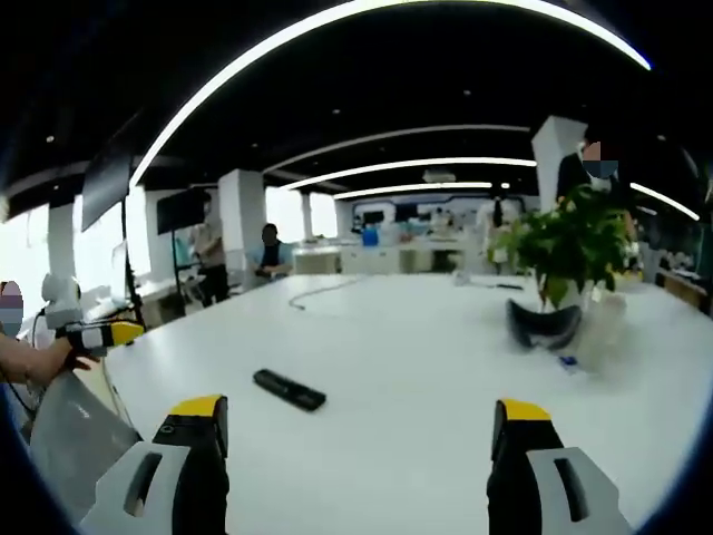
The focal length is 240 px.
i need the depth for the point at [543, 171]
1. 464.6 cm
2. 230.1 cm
2. 230.1 cm
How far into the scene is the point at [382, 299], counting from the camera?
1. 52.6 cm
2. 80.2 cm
2. 80.2 cm
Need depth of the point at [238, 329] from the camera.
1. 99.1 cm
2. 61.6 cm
2. 61.6 cm
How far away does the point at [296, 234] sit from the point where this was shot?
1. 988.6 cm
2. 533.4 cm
2. 533.4 cm
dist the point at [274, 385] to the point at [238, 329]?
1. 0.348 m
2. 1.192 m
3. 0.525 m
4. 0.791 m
1. 0.348 m
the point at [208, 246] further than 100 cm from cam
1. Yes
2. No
1. Yes
